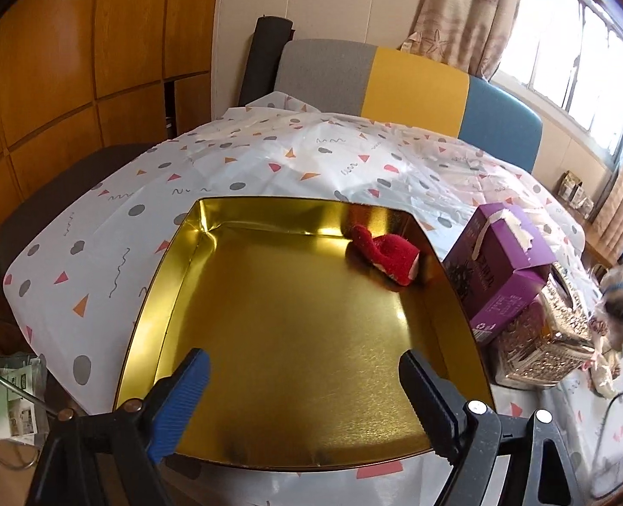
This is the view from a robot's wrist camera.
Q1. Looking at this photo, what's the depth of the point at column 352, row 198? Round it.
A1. Approximately 44 centimeters

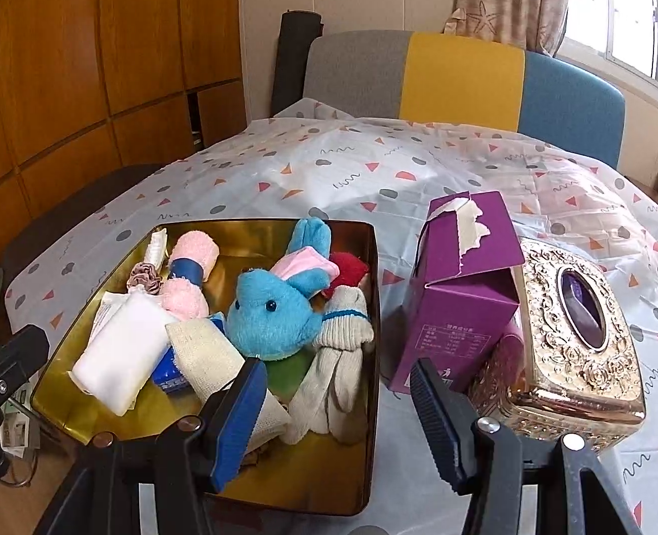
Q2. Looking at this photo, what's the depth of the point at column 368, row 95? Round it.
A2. Approximately 93 centimeters

